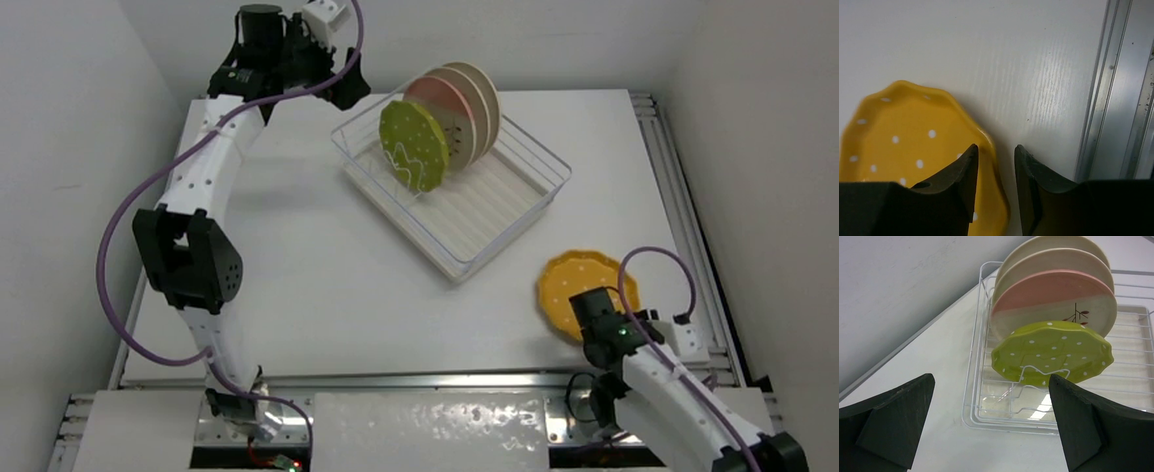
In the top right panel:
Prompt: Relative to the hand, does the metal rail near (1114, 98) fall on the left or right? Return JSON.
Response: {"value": "right"}

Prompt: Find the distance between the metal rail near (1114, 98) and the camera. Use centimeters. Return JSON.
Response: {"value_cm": 13.2}

